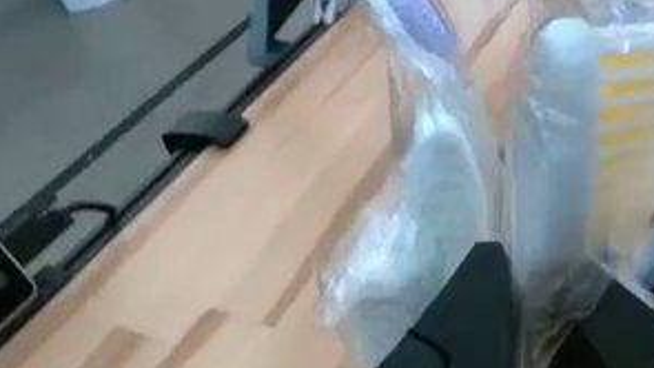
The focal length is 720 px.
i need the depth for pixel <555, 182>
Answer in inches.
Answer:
It's about 3.1 in away.
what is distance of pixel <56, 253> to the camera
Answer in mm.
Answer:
The camera is 443 mm from pixel <56, 253>.
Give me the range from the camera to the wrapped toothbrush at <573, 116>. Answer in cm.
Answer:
Maybe 7.8 cm.
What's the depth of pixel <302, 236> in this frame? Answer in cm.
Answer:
41.0 cm, roughly.
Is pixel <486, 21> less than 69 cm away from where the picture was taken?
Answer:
yep
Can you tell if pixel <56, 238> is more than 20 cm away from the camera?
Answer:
yep
